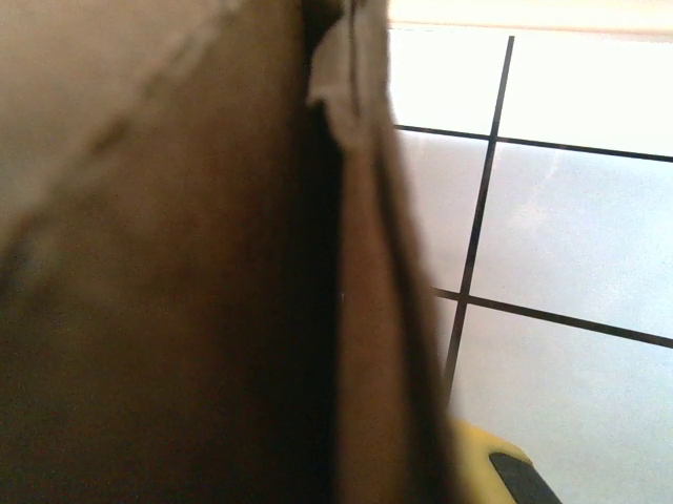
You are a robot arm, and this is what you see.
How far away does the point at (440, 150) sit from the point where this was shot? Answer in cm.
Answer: 22.8 centimetres.
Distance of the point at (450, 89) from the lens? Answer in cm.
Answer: 25.3 centimetres.
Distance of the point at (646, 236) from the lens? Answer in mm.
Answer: 184 millimetres.
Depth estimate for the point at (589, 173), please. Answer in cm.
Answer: 20.6 centimetres.
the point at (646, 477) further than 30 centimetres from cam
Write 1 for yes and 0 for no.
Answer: 0
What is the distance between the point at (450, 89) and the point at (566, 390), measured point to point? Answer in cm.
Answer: 18.2 centimetres.
